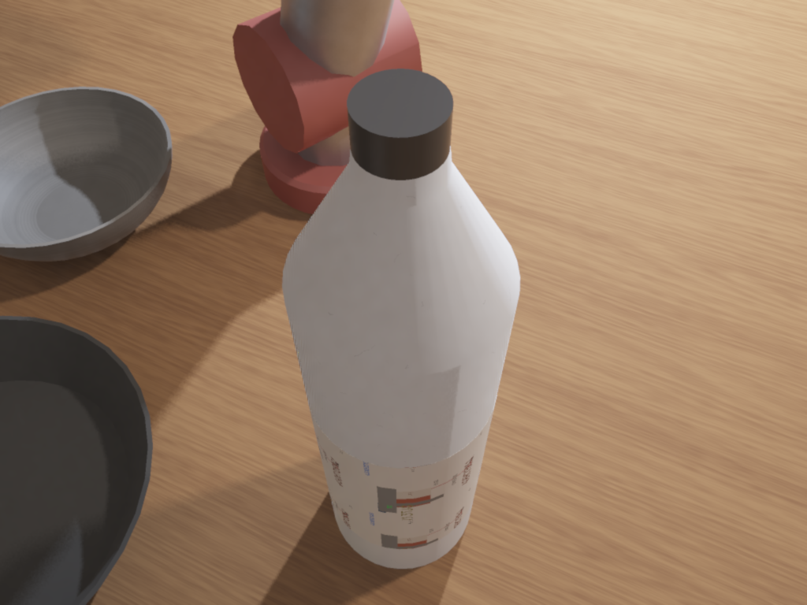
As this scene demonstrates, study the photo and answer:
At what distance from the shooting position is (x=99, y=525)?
0.437 m

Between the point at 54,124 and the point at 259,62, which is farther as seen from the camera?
the point at 54,124

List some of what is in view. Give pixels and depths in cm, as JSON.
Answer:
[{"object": "bowl", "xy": [78, 171], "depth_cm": 61.6}]

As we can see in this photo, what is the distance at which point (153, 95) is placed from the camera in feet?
2.247

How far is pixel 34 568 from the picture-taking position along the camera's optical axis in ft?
1.384

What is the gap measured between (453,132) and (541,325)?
222mm

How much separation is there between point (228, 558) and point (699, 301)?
385mm

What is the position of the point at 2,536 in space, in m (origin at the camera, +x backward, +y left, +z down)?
(-0.433, 0.246, 0.143)

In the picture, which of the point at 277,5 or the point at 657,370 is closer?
the point at 657,370

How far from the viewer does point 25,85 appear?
694 mm

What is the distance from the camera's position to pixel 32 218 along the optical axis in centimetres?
58.5

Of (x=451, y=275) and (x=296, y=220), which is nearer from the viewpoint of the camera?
(x=451, y=275)

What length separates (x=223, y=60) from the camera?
71.7 centimetres

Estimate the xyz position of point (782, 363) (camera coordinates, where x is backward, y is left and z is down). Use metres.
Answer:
(-0.509, -0.273, 0.044)

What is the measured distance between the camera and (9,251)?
503 mm

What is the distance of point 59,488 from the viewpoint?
1.479 ft

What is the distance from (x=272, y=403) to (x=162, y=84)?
0.380m

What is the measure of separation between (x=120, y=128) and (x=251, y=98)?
5.29 inches
